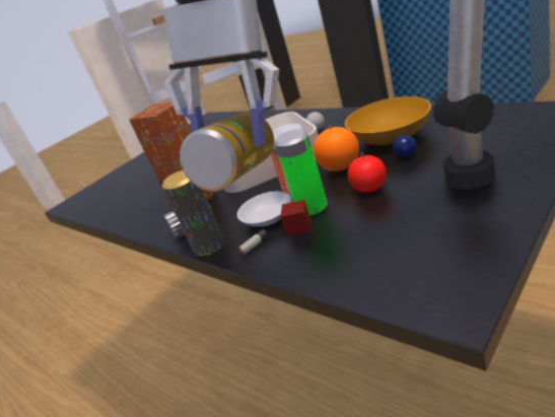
<question>From the camera, how far is the can at [223, 152]?</question>
<answer>Roughly 455 millimetres.</answer>
<question>How far from the bowl at [263, 208] is the can at [223, 152]?</question>
<answer>Roughly 345 millimetres.</answer>
<question>Is the bowl at [263, 208] more in the foreground than the cube at [295, 217]?</question>
<answer>No.</answer>
<question>the depth at the spot at pixel [267, 216]?</question>
<answer>Roughly 768 millimetres.</answer>
